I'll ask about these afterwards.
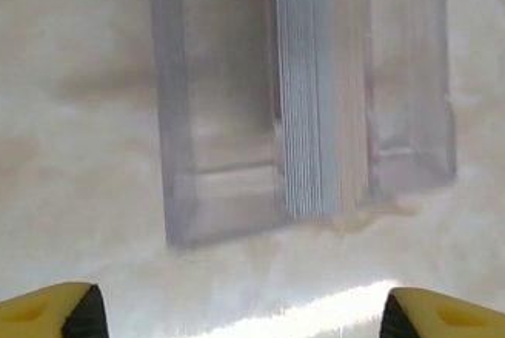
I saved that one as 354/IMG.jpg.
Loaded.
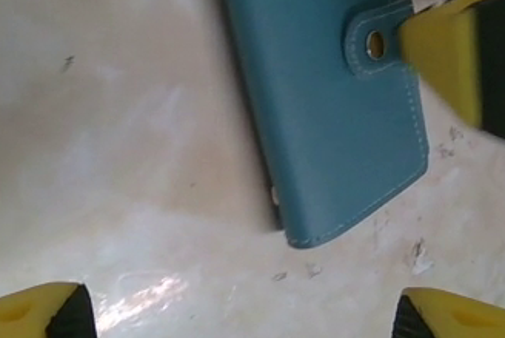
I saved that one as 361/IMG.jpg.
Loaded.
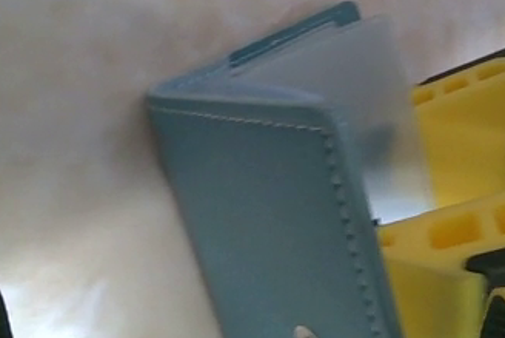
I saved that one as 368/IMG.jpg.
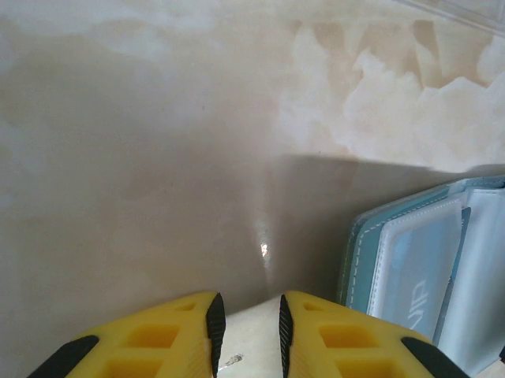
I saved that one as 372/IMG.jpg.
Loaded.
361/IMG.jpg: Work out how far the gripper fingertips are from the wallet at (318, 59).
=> About 0.10 meters
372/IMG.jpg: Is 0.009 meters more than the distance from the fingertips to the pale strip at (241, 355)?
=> No
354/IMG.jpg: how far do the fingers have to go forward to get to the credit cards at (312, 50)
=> About 0.07 meters
